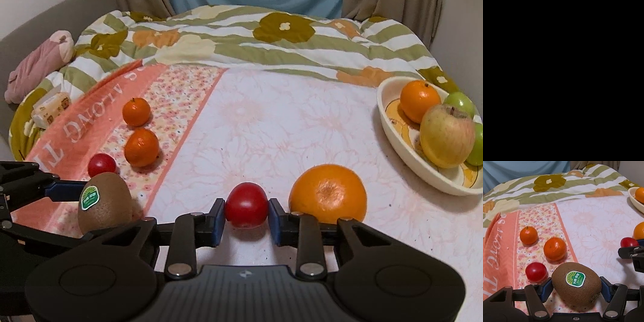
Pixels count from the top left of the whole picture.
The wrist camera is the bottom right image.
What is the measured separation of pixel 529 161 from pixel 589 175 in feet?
2.395

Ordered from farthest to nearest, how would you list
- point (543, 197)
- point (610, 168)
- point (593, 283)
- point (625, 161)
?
point (625, 161) > point (610, 168) > point (543, 197) > point (593, 283)

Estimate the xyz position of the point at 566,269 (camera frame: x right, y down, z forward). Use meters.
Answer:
(0.003, 0.031, 0.132)

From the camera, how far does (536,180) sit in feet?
2.996

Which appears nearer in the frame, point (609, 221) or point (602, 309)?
point (602, 309)

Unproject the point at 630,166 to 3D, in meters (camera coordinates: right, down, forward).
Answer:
(0.738, -0.904, 1.029)

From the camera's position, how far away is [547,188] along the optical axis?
0.828 meters

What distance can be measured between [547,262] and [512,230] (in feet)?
0.446

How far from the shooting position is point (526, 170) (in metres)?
1.213

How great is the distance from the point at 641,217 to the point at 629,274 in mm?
191

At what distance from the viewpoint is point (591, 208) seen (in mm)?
309

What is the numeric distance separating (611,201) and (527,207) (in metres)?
0.544

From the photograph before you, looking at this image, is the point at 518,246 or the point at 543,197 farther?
the point at 543,197

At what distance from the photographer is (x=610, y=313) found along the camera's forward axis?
0.056 metres

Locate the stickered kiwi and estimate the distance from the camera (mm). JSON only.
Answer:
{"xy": [576, 283], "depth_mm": 117}

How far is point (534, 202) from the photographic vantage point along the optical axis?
2.376ft

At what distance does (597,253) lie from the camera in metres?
0.209

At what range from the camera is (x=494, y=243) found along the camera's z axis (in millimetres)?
224
